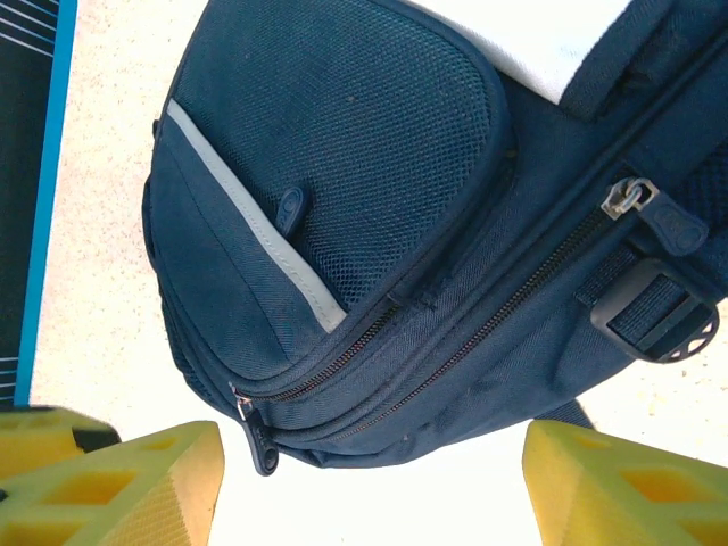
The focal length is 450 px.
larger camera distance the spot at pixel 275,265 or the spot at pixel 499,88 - the spot at pixel 275,265
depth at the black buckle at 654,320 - 0.139 m
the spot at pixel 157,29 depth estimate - 0.463 m
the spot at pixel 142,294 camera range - 0.444 m
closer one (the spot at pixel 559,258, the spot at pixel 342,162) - the spot at pixel 559,258
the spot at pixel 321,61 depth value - 0.191 m
